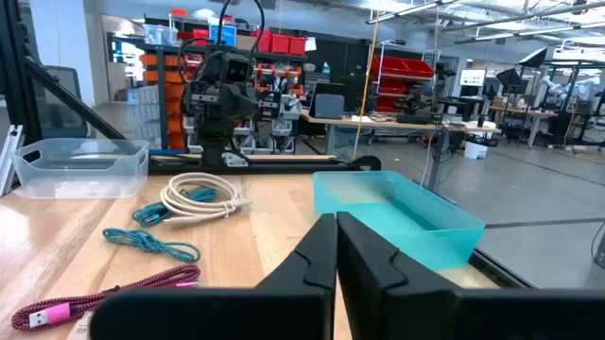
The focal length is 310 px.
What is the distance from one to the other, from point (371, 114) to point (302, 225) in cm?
241.1

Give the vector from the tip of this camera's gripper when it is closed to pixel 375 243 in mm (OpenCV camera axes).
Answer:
(8, 0, -31)

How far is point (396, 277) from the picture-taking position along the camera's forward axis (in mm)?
61

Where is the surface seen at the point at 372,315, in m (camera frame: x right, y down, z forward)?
(0.015, 0.031, 0.064)

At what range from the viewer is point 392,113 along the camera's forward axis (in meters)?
2.911

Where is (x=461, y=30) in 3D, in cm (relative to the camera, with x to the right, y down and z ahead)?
(263.5, -235.5, 502.2)

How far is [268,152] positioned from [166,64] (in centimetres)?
109.0

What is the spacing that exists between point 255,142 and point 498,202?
2.548 m

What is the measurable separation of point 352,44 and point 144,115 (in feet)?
11.771

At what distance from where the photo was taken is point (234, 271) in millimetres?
388

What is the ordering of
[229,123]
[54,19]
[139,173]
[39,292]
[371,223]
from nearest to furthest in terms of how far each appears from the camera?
[39,292]
[371,223]
[139,173]
[229,123]
[54,19]

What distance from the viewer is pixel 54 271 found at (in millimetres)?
357

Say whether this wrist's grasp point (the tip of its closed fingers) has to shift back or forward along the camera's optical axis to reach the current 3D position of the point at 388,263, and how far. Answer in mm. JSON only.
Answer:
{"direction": "back", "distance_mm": 43}

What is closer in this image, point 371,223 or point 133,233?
point 133,233

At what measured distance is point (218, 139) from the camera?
717mm

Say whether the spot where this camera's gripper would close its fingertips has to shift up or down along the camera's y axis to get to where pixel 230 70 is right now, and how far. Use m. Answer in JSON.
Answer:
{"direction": "up", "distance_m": 0.210}

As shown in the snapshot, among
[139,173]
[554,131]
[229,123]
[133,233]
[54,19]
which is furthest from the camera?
[554,131]

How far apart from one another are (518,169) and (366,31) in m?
3.171

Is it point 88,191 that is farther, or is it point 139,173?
point 139,173

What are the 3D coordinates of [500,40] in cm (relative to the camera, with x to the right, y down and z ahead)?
(330.7, -221.5, 505.3)

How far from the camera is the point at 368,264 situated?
0.067 meters

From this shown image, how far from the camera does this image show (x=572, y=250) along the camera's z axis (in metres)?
2.292

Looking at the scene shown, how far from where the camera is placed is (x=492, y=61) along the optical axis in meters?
5.157

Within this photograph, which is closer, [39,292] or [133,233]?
[39,292]

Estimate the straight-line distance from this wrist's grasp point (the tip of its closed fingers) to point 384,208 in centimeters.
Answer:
53.4

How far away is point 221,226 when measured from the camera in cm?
49.7

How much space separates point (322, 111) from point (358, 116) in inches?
13.26
